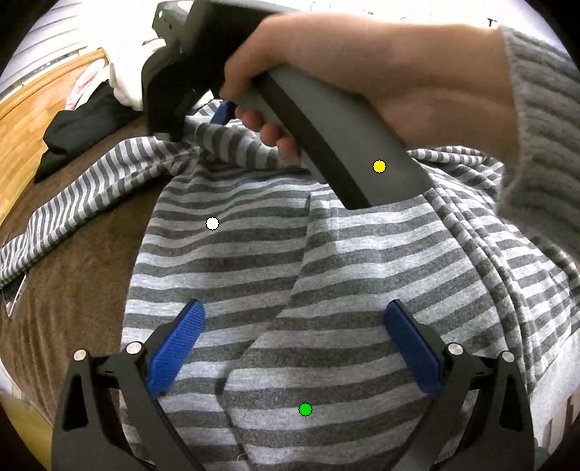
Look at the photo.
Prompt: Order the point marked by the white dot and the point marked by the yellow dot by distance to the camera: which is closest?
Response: The point marked by the yellow dot is in front.

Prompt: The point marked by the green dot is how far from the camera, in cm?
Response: The depth is 6.4 centimeters.

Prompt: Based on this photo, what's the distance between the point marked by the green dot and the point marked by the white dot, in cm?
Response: They're about 12.1 centimeters apart.

